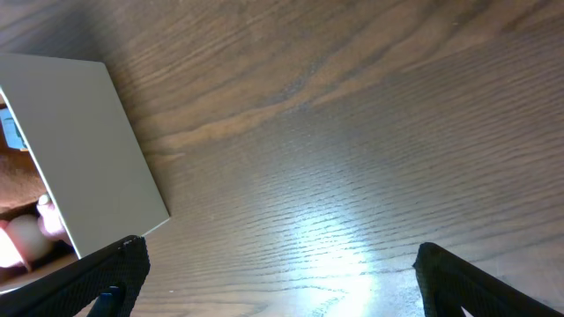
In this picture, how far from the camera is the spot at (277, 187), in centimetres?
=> 27.4 centimetres
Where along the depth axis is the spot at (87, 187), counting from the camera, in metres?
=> 0.246 metres
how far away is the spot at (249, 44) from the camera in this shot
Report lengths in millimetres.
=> 252 millimetres
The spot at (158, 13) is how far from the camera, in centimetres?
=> 27.3 centimetres
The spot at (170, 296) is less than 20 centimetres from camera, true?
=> no
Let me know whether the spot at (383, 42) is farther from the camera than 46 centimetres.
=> no
